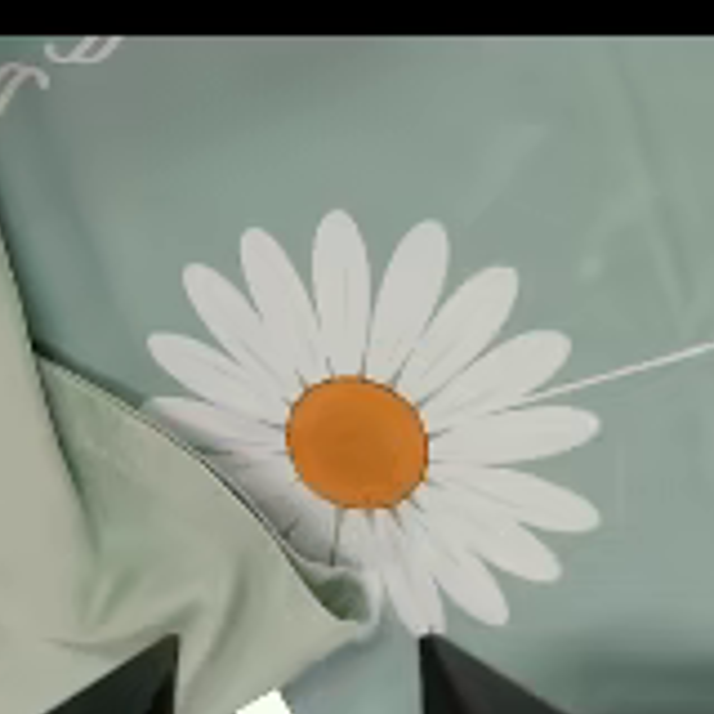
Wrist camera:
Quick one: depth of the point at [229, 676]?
Estimated at 11.9 in.
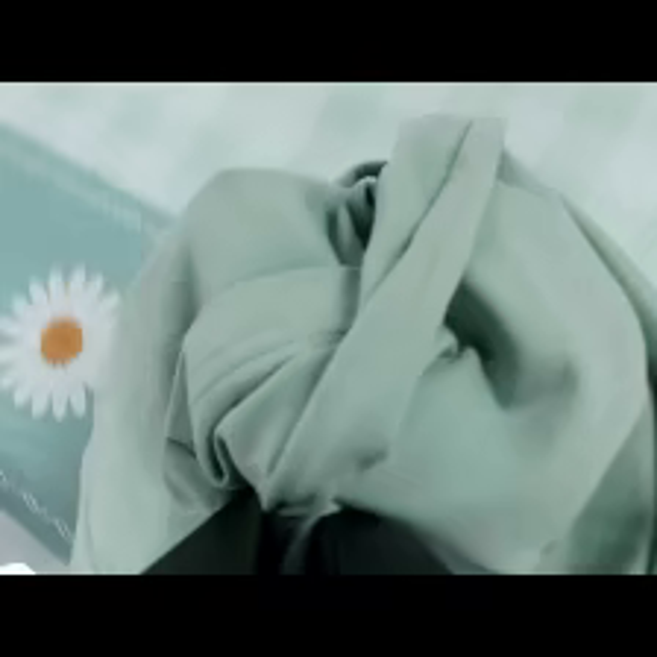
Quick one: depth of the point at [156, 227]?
Estimated at 20.2 in.
